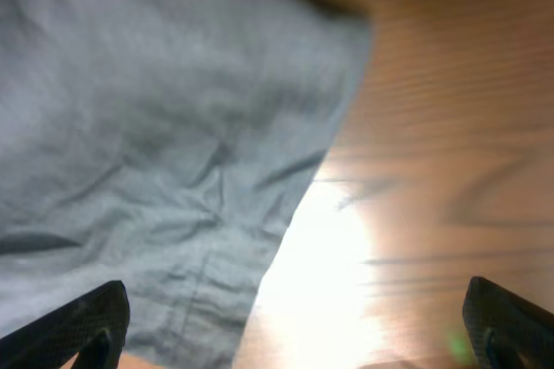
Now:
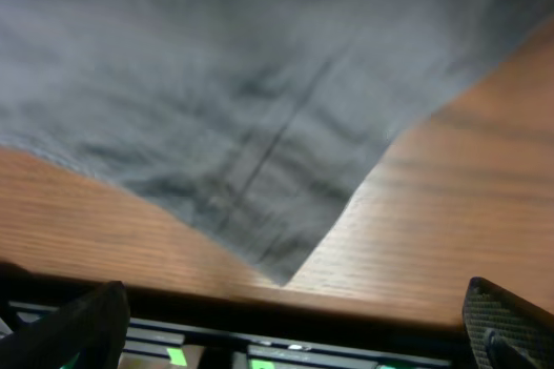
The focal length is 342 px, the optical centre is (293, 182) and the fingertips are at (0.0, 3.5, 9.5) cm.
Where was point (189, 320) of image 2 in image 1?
out of view
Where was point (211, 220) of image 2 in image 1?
[166, 357]
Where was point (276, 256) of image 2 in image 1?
out of view
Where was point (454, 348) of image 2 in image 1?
out of view
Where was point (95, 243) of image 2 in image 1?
out of view
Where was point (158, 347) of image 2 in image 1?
out of view
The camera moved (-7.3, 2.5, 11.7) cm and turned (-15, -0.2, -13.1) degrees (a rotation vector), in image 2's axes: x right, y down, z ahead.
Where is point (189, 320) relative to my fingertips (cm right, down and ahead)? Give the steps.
In image 1: out of view, so can't triangulate
Depth by eye: about 23.1 cm
Right of the camera = (x - centre x) * depth / focal length = (189 - 293) * 23.1 / 342 = -7.0 cm
Down from the camera = (y - centre y) * depth / focal length = (320 - 182) * 23.1 / 342 = 9.3 cm
From the fingertips = (right, down, depth) - fingertips = (-7.0, 9.3, 23.1) - (0.0, 3.5, 9.5) = (-7.0, 5.8, 13.6) cm
Between the fingers? no
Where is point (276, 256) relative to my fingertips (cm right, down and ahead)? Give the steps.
In image 1: out of view, so can't triangulate
Depth by eye: about 19.8 cm
Right of the camera = (x - centre x) * depth / focal length = (276 - 293) * 19.8 / 342 = -1.0 cm
Down from the camera = (y - centre y) * depth / focal length = (256 - 182) * 19.8 / 342 = 4.3 cm
From the fingertips = (right, down, depth) - fingertips = (-1.0, 4.3, 19.8) - (0.0, 3.5, 9.5) = (-1.0, 0.8, 10.3) cm
Between the fingers? no
